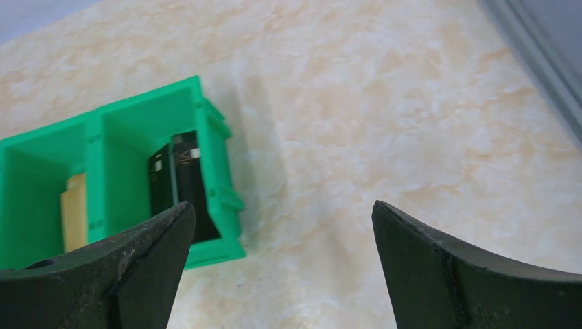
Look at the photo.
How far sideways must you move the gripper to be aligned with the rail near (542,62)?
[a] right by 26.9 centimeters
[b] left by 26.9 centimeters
[a] right by 26.9 centimeters
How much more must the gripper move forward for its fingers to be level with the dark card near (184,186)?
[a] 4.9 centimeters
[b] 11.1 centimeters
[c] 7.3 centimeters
[b] 11.1 centimeters
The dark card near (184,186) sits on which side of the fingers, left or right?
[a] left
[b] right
[a] left
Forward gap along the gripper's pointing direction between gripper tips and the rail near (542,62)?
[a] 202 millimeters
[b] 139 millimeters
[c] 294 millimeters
[a] 202 millimeters
